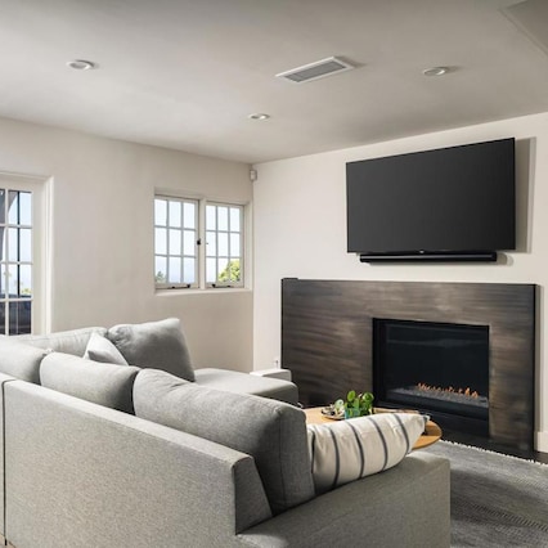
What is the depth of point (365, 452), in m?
1.738
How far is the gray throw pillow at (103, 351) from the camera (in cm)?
329.6
